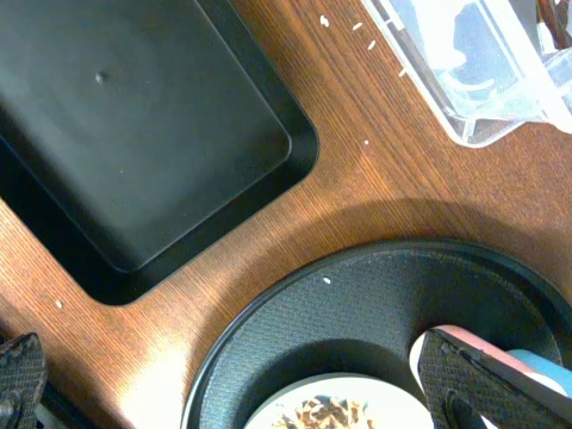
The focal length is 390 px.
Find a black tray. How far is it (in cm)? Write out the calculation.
Pixel: (321, 327)
Opposite edges: (212, 348), (565, 302)
Span in the image = √((565 - 212)² + (348 - 302)²) = 356 px
True span ≈ 29.5 cm
Distance from the camera = focal length · true span / span in the image = 390 · 29.5 / 356 = 32.3 cm
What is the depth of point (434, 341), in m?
0.090
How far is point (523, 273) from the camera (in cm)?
31.0
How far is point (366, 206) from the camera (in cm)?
30.7
